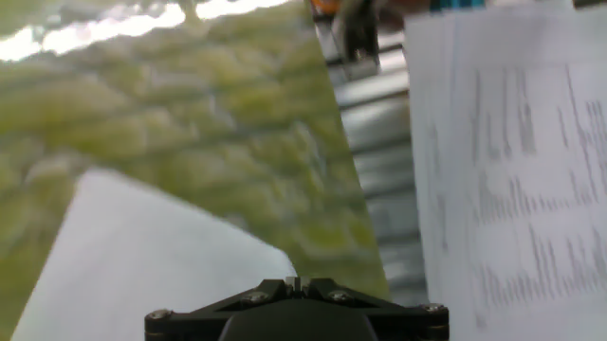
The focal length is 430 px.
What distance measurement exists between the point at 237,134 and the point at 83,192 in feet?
0.471

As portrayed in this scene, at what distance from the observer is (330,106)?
1.302ft

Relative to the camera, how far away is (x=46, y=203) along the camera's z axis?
380mm

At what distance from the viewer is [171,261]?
0.378 m

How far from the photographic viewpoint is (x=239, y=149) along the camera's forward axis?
1.278 ft

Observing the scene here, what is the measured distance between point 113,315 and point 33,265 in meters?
0.084

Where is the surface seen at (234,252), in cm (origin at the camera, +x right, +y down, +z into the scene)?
(-6.4, 7.6, 38.1)

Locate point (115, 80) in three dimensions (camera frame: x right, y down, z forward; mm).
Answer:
(-172, -78, 388)

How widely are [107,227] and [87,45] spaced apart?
0.541 ft

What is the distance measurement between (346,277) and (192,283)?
137 mm

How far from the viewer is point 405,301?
390 mm

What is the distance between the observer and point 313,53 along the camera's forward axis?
1.311ft

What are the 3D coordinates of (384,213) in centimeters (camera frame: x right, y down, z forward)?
(7.2, 4.3, 39.4)

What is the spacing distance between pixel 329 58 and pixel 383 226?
6.47 inches

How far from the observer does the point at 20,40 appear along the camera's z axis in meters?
0.386

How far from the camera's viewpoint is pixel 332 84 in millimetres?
399

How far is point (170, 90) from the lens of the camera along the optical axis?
390 millimetres

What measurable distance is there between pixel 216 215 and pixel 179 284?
6.7cm
